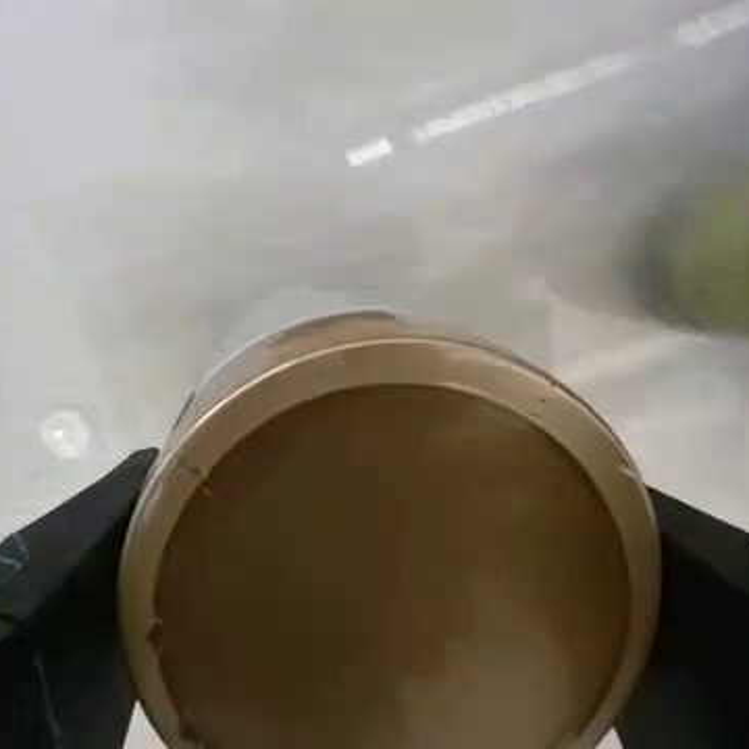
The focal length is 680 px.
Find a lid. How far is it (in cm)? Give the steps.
Position in the image: (388, 519)
Opposite edges: (130, 529), (656, 529)
Span in the image = 656 - 130 = 526 px
Physical span ≈ 5.8 cm
Distance = focal length × physical span / span in the image = 680 × 5.8 / 526 = 7.5 cm
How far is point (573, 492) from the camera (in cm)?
7.3
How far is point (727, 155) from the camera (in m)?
0.191
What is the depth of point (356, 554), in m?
0.074
